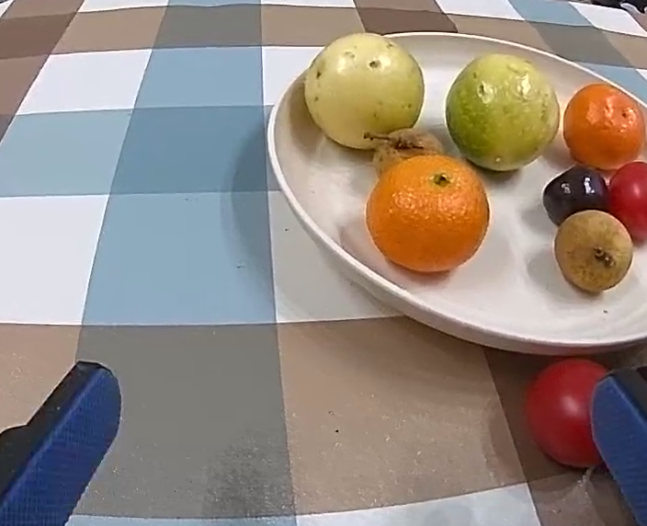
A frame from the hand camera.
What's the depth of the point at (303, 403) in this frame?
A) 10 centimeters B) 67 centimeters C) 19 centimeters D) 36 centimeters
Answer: C)
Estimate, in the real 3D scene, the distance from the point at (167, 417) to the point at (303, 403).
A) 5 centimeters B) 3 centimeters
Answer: A)
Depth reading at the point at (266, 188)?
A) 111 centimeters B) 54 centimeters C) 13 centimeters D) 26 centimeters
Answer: D)
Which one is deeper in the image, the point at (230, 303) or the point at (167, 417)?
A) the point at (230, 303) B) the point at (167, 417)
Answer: A)
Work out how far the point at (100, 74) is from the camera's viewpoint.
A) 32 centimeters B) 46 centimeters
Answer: A)
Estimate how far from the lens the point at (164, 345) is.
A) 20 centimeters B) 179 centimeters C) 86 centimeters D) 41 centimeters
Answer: A)
